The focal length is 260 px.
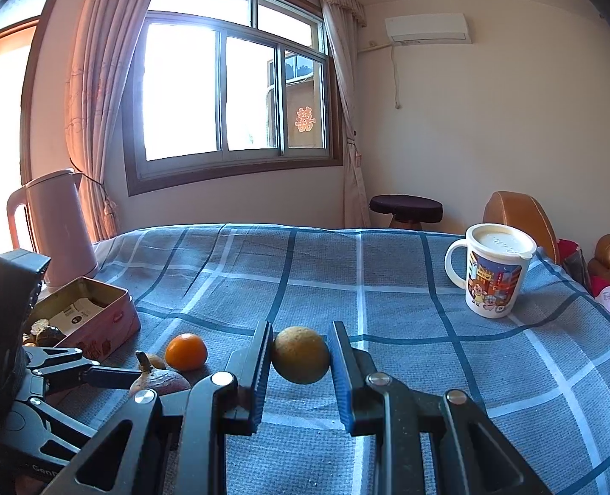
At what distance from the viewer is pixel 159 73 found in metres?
1.009

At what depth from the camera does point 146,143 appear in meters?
1.085

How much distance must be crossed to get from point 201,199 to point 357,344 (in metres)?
1.312

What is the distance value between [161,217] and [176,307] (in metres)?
1.054

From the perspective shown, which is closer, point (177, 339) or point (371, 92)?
point (177, 339)

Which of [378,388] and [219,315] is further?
[219,315]

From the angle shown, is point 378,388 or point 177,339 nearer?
point 378,388

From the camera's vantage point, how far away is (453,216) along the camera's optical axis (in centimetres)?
206.5

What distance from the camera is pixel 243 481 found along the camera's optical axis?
11.0 cm

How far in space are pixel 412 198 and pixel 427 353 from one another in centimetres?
207.2

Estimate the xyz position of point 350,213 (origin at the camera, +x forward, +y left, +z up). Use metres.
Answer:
(2.415, -0.426, 0.316)

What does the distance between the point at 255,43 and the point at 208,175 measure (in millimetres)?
1076

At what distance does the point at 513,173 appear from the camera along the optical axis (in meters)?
1.589

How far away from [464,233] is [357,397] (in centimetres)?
243.1

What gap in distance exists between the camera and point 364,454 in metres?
0.126

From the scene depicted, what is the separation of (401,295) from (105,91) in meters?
1.248

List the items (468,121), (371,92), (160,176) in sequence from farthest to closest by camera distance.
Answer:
(371,92)
(468,121)
(160,176)

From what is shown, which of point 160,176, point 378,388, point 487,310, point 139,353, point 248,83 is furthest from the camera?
point 248,83

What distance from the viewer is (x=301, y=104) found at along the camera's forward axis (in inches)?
76.85

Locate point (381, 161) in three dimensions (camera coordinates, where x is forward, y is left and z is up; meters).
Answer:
(2.350, -0.742, 0.836)

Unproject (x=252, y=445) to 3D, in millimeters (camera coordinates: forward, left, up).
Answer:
(139, 36, -136)

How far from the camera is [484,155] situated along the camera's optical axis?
67.65 inches

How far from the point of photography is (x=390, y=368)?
8.08 inches
